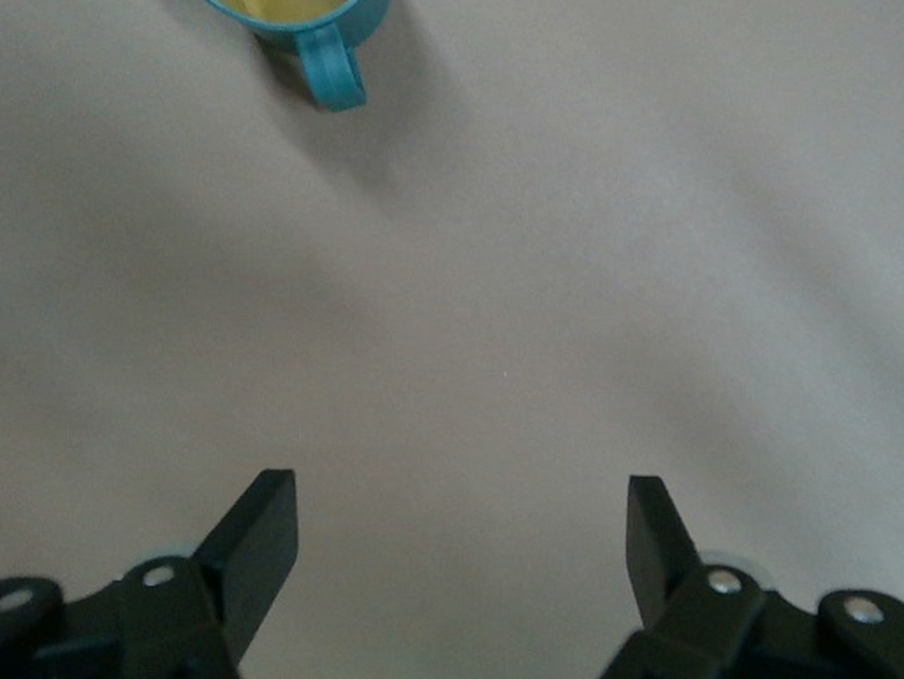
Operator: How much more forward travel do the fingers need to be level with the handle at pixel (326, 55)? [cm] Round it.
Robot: Roughly 11 cm.
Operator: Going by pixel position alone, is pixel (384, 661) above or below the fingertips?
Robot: Below.
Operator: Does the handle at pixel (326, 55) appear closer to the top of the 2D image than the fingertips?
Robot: Yes.
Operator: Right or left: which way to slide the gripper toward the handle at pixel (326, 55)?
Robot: Left.
